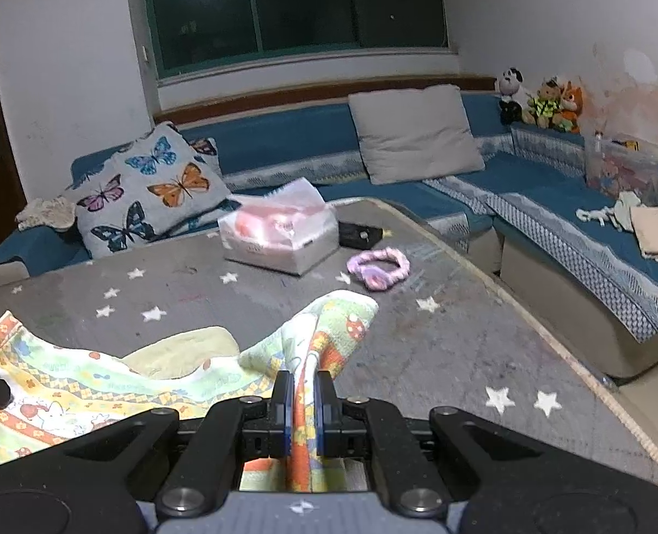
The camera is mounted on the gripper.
1. From the camera's point of view, is the spot at pixel (x=579, y=326) or the blue sofa at (x=574, y=212) farther away?
The blue sofa at (x=574, y=212)
2. Say whether the cloth at (x=73, y=391) is located less than 0.5 metres from the camera that shot this.
Yes
3. What's the distance to the spot at pixel (x=170, y=23) from the camera position?
2.08 metres
